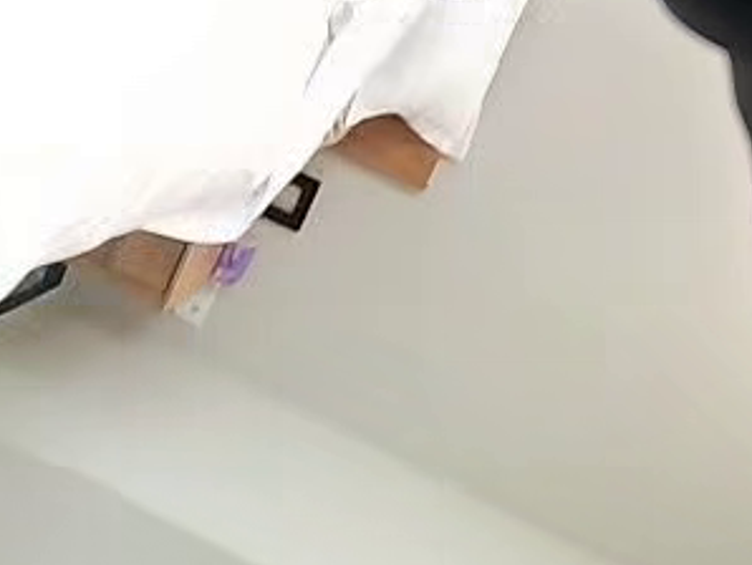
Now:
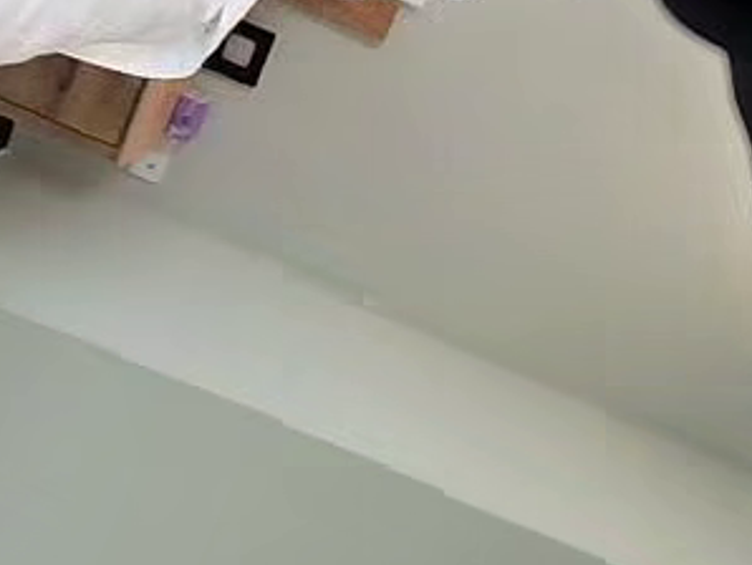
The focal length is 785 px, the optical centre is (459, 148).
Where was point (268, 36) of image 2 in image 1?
[313, 183]
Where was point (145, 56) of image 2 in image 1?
[202, 223]
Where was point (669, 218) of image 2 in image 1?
[712, 370]
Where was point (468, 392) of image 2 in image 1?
[503, 555]
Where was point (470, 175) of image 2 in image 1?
[507, 322]
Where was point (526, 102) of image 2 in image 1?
[563, 249]
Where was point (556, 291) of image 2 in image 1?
[596, 445]
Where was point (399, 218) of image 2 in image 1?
[436, 364]
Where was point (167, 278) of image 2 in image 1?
[203, 426]
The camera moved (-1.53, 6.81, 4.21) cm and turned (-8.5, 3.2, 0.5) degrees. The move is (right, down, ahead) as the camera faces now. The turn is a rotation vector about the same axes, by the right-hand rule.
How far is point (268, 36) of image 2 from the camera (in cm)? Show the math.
Match in image 1: (313, 183)
Lens distortion: small
Without the rotation = (313, 183) rotated by (8.5, -3.2, -0.5) degrees = (266, 67)
Parallax in y = 67 − 36 = 31 px
Pixels from centre = 67 − 148 = -81 px
Depth = (focal length × move down − pixels from centre × move ahead) ÷ parallax = (785 × 6.81 − (-81) × 4.21) ÷ 31 = (5345.85 − (-341.01)) ÷ 31 = 5686.86 ÷ 31 = 183.4 cm
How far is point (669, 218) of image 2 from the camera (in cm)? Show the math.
Match in image 1: (712, 370)
Lens distortion: small
Without the rotation = (712, 370) rotated by (8.5, -3.2, -0.5) degrees = (659, 244)
Parallax in y = 244 − 218 = 26 px
Pixels from centre = 244 − 148 = 96 px
Depth = (focal length × move down − pixels from centre × move ahead) ÷ parallax = (785 × 6.81 − 96 × 4.21) ÷ 26 = (5345.85 − 404.16) ÷ 26 = 4941.69 ÷ 26 = 190.1 cm
